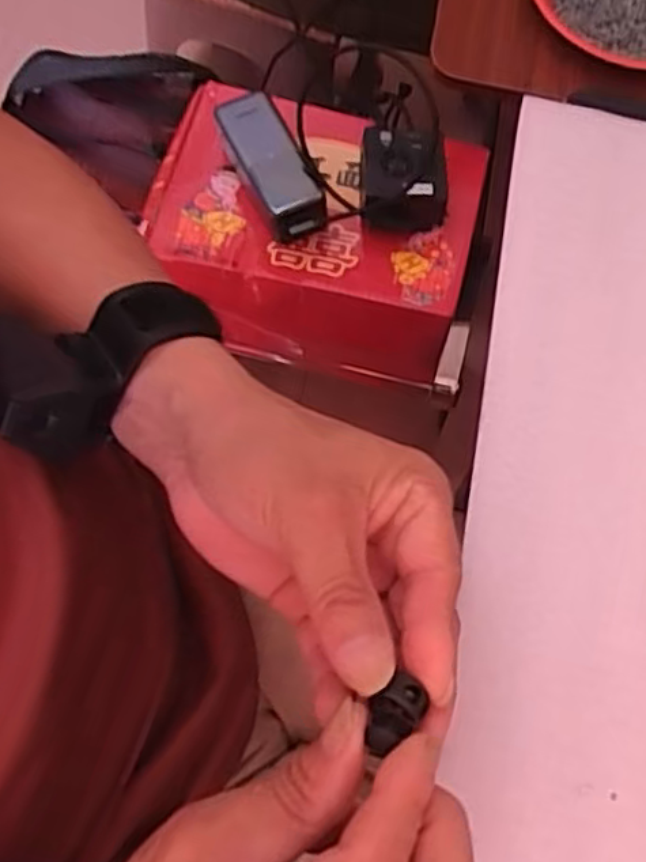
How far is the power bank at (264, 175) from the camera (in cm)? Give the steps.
Opposite edges: (235, 97), (311, 234)
Physical size ≈ 14.0 cm
Size in the image = sqrt((311 - 235)^2 + (234 - 97)^2) = 157 px
Focal length ≈ 830 px
Distance from the camera = focal length * physical size / size in the image = 830 * 14.0 / 157 = 74.0 cm
